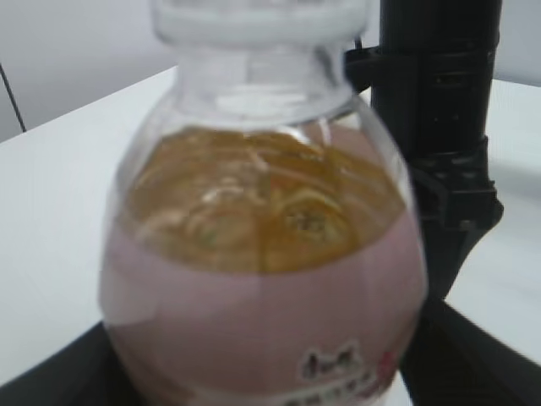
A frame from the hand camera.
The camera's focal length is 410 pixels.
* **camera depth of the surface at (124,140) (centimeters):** 39.5
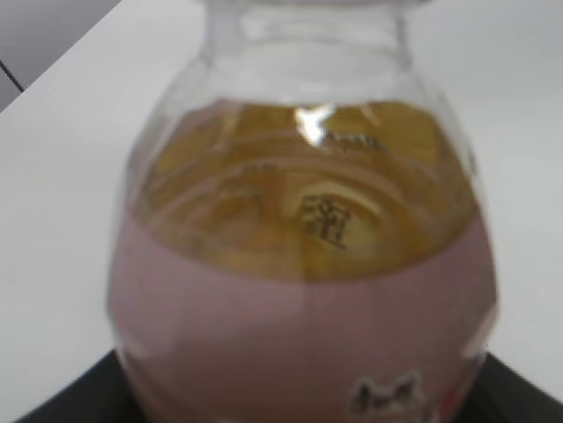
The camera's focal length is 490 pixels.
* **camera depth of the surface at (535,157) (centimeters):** 26.8
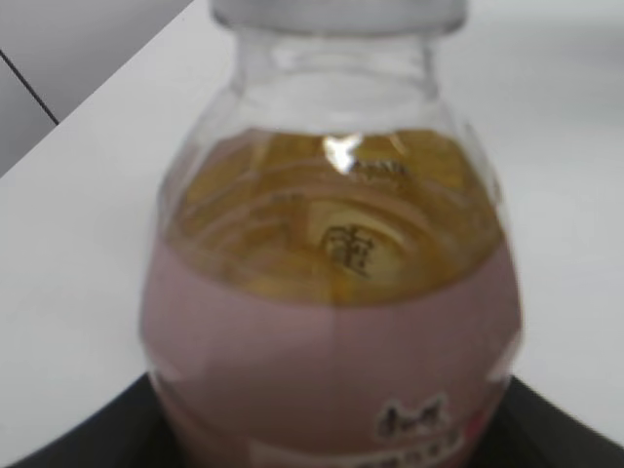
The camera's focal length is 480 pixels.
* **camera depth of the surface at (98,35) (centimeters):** 54.2
